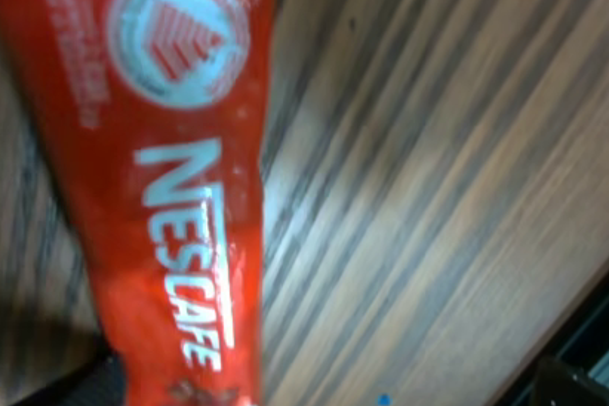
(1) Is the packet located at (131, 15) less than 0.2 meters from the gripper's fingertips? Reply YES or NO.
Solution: YES.
